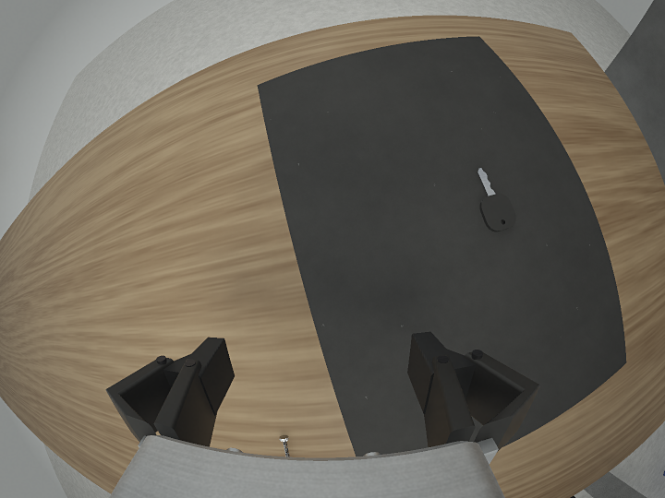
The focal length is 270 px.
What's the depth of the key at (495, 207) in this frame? 17.0 cm
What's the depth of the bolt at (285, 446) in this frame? 16.0 cm
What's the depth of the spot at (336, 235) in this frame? 18.9 cm
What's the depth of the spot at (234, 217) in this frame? 20.7 cm
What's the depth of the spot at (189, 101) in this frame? 25.0 cm
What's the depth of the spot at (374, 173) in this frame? 19.3 cm
